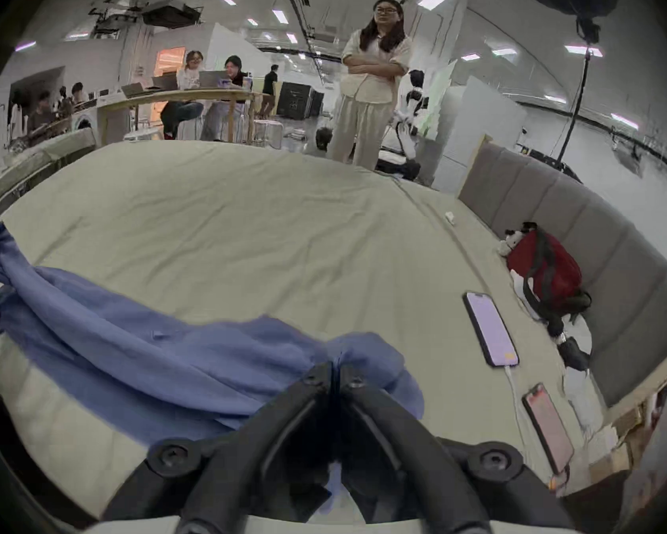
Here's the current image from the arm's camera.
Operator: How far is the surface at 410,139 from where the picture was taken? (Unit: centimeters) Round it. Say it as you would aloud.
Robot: Two hundred fifty centimetres.
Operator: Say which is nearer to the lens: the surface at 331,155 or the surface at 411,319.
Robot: The surface at 411,319.
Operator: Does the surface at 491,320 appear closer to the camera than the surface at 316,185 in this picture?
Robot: Yes.
